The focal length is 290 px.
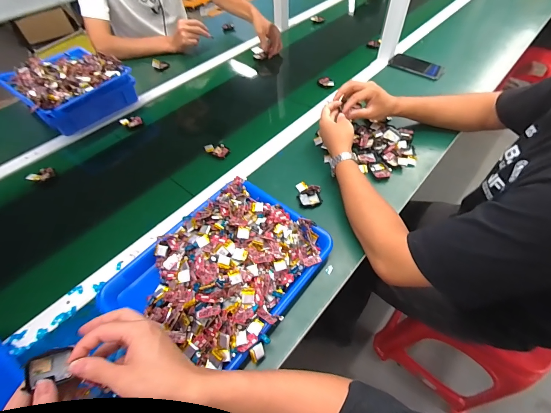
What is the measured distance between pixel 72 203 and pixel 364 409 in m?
0.844

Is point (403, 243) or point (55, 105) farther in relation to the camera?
point (55, 105)

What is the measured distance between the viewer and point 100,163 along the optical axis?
0.781 meters

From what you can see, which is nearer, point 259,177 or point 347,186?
point 347,186

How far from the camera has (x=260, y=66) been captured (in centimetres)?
97.0

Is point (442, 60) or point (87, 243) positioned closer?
point (87, 243)

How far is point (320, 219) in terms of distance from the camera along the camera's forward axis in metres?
0.558

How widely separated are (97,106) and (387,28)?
826 millimetres

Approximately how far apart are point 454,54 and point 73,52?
1.632 metres

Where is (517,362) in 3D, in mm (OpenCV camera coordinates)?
(569, 366, 670)

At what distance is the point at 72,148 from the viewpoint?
0.744m

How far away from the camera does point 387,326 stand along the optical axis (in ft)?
3.298

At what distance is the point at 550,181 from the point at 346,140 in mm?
318

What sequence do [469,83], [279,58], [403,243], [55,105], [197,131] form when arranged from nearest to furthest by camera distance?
[403,243], [55,105], [279,58], [197,131], [469,83]

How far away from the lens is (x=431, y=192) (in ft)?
4.018

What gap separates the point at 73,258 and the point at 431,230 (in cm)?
68.2

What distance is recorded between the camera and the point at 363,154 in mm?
643

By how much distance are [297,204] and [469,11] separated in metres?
1.375

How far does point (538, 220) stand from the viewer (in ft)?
1.086

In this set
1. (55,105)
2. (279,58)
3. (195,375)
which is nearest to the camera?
(195,375)

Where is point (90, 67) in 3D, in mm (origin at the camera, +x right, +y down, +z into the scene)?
(-491, -367, 758)

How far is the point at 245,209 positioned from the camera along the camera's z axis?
1.750 feet

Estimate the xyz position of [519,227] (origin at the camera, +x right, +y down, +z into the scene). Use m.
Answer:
(0.296, 0.026, 0.346)
